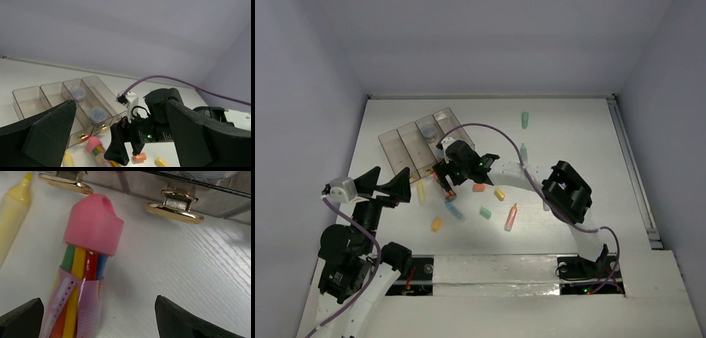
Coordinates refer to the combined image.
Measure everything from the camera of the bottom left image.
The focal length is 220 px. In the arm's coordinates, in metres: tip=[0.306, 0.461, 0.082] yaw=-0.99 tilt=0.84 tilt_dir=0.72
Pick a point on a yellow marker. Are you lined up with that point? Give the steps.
Yellow marker: pixel (0, 238)
Where the gripper would land if it went straight down: (109, 292)
Offset right in the picture ~ -0.095 m
Offset up in the picture ~ 0.050 m
Picture right, in the arm's axes = (cos(yaw), sin(yaw)) = (cos(-0.99), sin(-0.99)) = (0.549, -0.836)
Picture up, in the arm's axes = (-sin(yaw), cos(yaw)) = (0.836, 0.549)
Move = offset right * picture right + offset up * picture up = -0.095 * (0.549, -0.836) + 0.050 * (0.836, 0.549) = (-0.010, 0.107) m
New position = tip + move = (0.306, 0.461) + (-0.010, 0.107) = (0.296, 0.568) m
Length of the move = sqrt((-0.010)**2 + 0.107**2) = 0.107 m
Lined up (within 0.02 m)? 0.107 >= 0.02, so no
